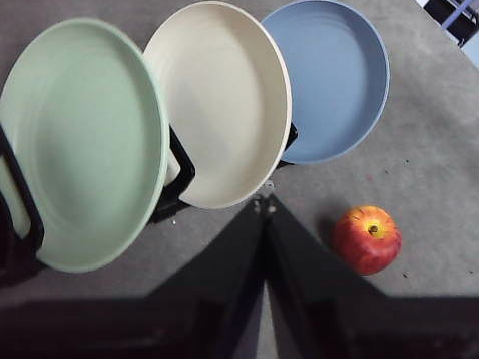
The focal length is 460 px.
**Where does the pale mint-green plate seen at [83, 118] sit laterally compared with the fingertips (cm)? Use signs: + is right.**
-15.8

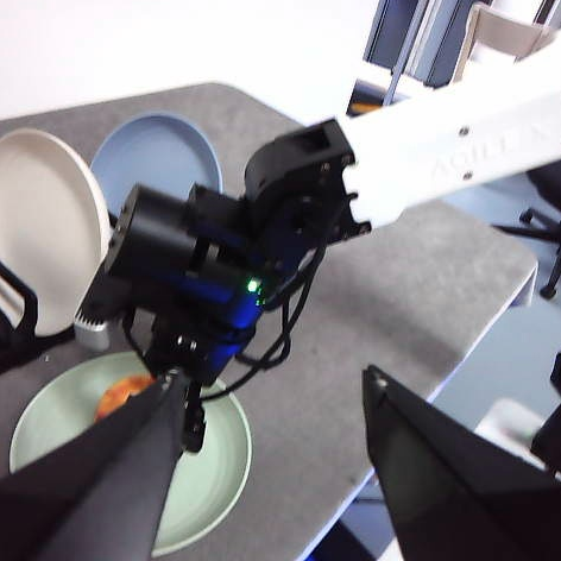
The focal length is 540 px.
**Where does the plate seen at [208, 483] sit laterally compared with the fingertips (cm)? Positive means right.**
-5.7

